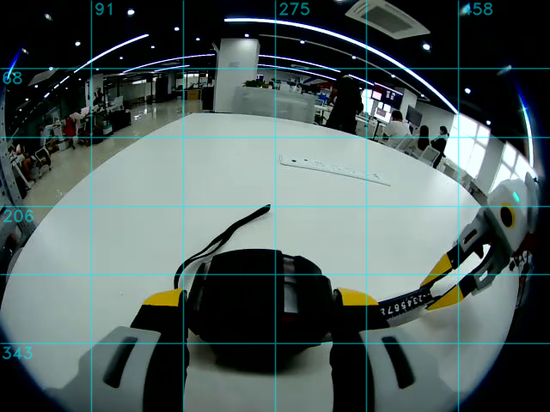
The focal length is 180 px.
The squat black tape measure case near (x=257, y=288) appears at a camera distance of 8.3 centimeters.
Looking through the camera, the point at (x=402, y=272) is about 18.8 centimeters away.
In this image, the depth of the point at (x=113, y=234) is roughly 17.3 centimeters.
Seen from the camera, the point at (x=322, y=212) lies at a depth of 26.9 centimeters.
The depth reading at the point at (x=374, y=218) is 27.7 centimeters.
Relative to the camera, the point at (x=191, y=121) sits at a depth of 66.6 centimeters.
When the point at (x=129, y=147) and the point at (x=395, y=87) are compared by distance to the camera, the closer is the point at (x=129, y=147).
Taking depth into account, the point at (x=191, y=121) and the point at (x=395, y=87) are 695.1 centimeters apart.
